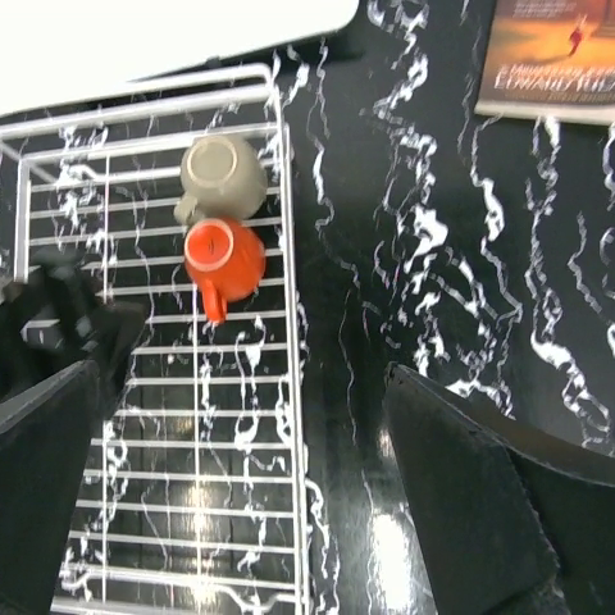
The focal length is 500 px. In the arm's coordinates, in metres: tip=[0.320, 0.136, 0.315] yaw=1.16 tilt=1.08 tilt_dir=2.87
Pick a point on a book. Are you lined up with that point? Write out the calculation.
Book: at (566, 60)
Spot straight below the gripper: (332, 397)
Offset right in the picture ≈ 0.206 m
Offset up in the picture ≈ 0.271 m
Picture right, in the arm's axes = (cos(yaw), sin(yaw)) = (cos(1.16), sin(1.16)) = (0.399, 0.917)
Picture up, in the arm's axes = (-sin(yaw), cos(yaw)) = (-0.917, 0.399)
Move = offset right · picture right + offset up · picture up = 0.206 · (0.399, 0.917) + 0.271 · (-0.917, 0.399) = (-0.166, 0.297) m
Goal = tip + move = (0.320, 0.136) + (-0.166, 0.297) = (0.154, 0.433) m
Length of the move = √((-0.166)² + 0.297²) = 0.340 m
Lined up (within 0.02 m)? 0.340 ≥ 0.02, so no
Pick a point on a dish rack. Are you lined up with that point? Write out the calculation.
Dish rack: at (191, 513)
Spot straight below the gripper: (332, 397)
Offset right in the picture ≈ -0.130 m
Offset up in the picture ≈ -0.100 m
Picture right, in the arm's axes = (cos(yaw), sin(yaw)) = (cos(1.16), sin(1.16)) = (0.399, 0.917)
Picture up, in the arm's axes = (-sin(yaw), cos(yaw)) = (-0.917, 0.399)
Move = offset right · picture right + offset up · picture up = -0.130 · (0.399, 0.917) + (-0.100) · (-0.917, 0.399) = (0.040, -0.159) m
Goal = tip + move = (0.320, 0.136) + (0.040, -0.159) = (0.360, -0.023) m
Length of the move = √(0.040² + (-0.159)²) = 0.164 m
Lined up (within 0.02 m)? 0.164 ≥ 0.02, so no
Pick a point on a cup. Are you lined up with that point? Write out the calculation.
Cup: at (226, 262)
Spot straight below the gripper: (332, 397)
Offset right in the picture ≈ -0.063 m
Offset up in the picture ≈ 0.097 m
Picture right, in the arm's axes = (cos(yaw), sin(yaw)) = (cos(1.16), sin(1.16)) = (0.399, 0.917)
Picture up, in the arm's axes = (-sin(yaw), cos(yaw)) = (-0.917, 0.399)
Move = offset right · picture right + offset up · picture up = -0.063 · (0.399, 0.917) + 0.097 · (-0.917, 0.399) = (-0.114, -0.019) m
Goal = tip + move = (0.320, 0.136) + (-0.114, -0.019) = (0.206, 0.117) m
Length of the move = √((-0.114)² + (-0.019)²) = 0.116 m
Lined up (within 0.02 m)? 0.116 ≥ 0.02, so no
